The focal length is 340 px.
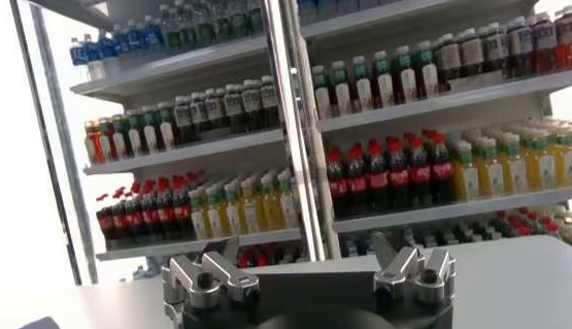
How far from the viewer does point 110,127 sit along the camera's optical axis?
4.670ft

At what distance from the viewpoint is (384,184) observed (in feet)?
3.778

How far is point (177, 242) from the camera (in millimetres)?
1327

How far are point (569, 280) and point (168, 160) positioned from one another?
124.1 cm

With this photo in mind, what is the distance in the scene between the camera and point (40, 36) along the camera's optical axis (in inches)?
72.46

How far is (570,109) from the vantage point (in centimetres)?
119.9

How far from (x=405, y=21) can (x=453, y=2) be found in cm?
16.3

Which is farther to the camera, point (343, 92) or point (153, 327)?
point (343, 92)

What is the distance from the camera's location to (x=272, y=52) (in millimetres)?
1088

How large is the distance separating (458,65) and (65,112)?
7.011ft

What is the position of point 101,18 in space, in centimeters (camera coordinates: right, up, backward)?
(-82.7, 65.6, -156.0)

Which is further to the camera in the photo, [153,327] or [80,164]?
[80,164]

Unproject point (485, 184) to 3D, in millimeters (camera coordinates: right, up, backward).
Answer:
(646, -63, -1076)

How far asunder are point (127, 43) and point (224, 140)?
58.6 cm

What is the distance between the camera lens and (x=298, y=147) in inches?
42.98

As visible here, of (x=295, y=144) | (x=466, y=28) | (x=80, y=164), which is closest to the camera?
(x=295, y=144)

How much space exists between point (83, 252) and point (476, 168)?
2253 millimetres

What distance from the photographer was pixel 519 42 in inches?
41.17

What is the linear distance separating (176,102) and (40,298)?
0.793 meters

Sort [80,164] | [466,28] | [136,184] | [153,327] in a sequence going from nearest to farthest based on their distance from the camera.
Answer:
[153,327] < [466,28] < [136,184] < [80,164]

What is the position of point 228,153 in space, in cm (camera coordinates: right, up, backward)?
(-26.2, 5.1, -157.2)

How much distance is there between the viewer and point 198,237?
1.320 metres
